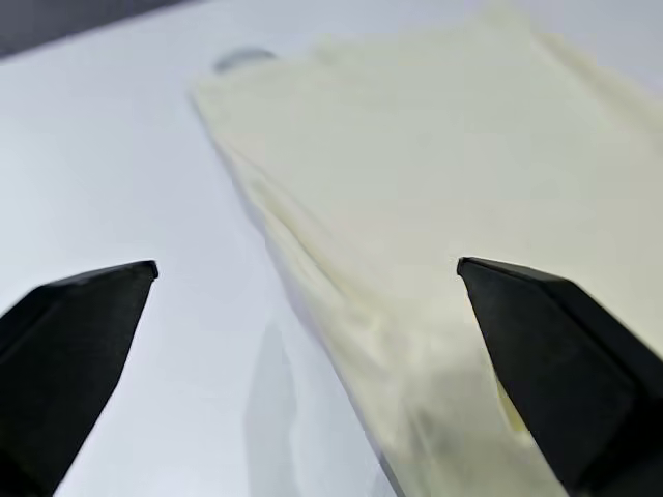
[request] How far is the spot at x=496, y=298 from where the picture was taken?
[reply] approximately 0.082 m
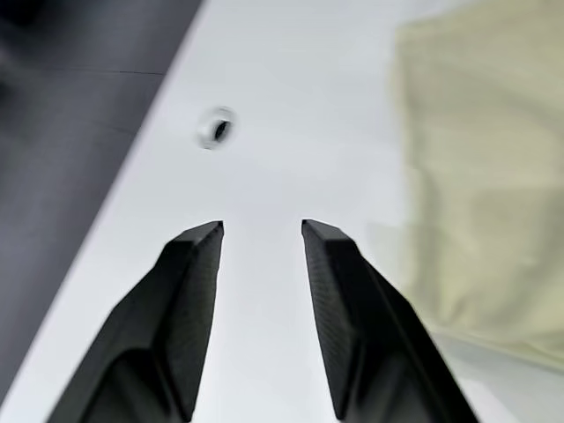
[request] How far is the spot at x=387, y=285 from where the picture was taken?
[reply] approximately 0.065 m
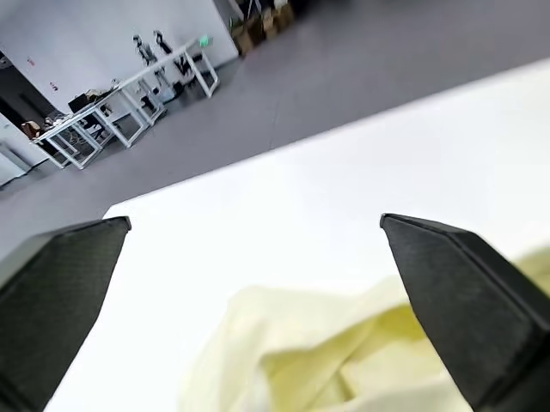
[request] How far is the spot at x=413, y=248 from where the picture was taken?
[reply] approximately 0.079 m
